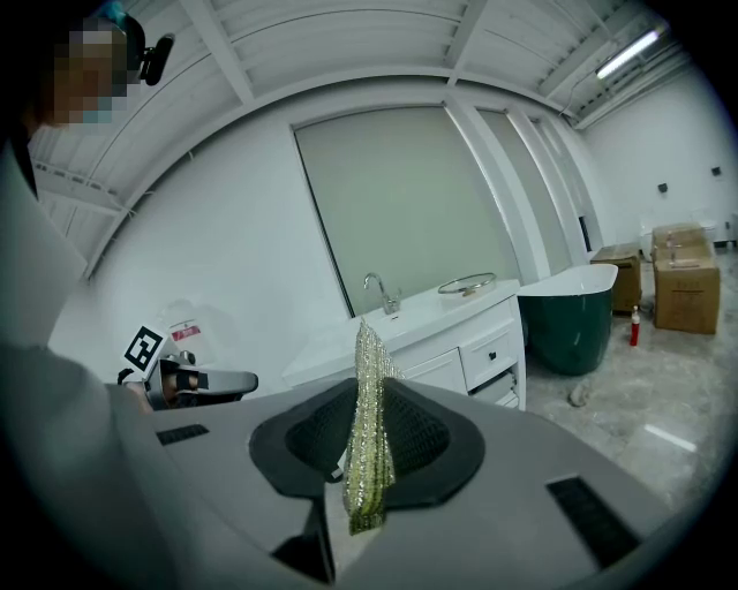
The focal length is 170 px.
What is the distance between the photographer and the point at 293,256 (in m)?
1.027

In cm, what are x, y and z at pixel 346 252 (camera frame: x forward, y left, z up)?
(121.0, 17.4, 29.0)

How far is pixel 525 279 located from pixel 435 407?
1918 millimetres

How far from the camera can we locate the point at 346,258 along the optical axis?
47.68 inches

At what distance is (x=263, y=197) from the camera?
100.4 cm

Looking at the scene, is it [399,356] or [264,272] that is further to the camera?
[264,272]

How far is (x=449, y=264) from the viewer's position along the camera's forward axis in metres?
1.276

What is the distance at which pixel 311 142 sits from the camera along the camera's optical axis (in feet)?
3.820

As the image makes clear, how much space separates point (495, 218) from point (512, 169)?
20.31 inches

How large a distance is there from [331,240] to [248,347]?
0.953m

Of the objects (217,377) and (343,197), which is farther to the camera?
(343,197)

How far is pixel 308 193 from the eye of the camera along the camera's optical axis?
41.49 inches

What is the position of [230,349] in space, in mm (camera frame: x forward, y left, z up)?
(1016, 1009, -401)

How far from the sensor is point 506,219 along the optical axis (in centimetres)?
130.1

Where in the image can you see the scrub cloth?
(370, 428)

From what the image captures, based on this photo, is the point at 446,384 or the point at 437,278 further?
the point at 437,278

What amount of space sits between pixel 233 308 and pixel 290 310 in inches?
17.05

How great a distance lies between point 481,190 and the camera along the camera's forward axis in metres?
1.293
